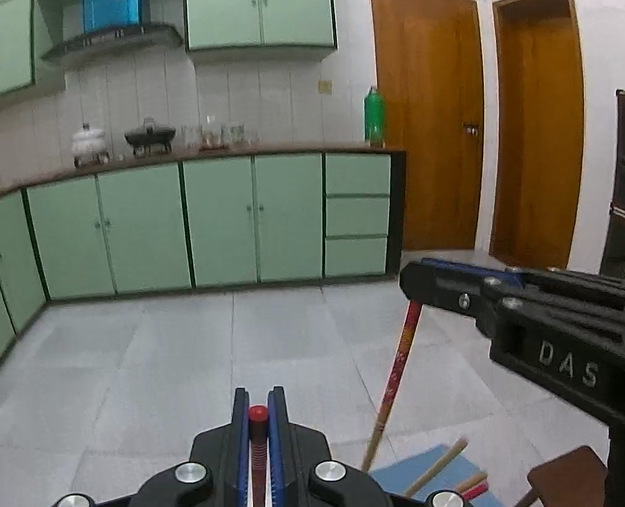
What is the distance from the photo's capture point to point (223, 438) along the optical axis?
9.1 centimetres

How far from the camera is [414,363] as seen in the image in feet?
4.859

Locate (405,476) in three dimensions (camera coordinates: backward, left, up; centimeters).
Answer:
(-40.2, -12.6, -27.0)

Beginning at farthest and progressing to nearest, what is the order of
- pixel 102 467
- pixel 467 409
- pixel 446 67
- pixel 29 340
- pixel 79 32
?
pixel 446 67, pixel 79 32, pixel 29 340, pixel 467 409, pixel 102 467

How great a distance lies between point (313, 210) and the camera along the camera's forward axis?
79.65 inches

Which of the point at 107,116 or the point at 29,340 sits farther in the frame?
the point at 107,116

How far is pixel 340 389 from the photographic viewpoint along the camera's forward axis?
1.329m

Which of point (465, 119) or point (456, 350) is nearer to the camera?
point (456, 350)

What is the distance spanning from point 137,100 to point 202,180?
0.873 metres

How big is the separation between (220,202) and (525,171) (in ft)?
7.207

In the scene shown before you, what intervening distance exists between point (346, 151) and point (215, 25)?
974 mm

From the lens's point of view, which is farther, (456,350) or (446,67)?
(446,67)

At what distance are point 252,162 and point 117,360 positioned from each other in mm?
1161

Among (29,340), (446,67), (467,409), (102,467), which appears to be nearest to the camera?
(102,467)

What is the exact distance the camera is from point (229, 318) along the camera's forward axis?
1.818m

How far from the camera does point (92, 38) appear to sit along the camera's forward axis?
5.078 ft

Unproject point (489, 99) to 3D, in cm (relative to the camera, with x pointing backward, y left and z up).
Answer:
(-252.2, -138.8, 120.6)

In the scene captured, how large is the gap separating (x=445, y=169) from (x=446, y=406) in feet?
6.363

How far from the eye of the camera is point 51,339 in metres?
1.545

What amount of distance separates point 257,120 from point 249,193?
682 millimetres

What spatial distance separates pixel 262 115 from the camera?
2326 mm

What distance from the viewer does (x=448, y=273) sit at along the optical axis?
6.00 inches

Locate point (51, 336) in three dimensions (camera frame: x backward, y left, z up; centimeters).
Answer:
(-157.0, 133.1, -40.1)
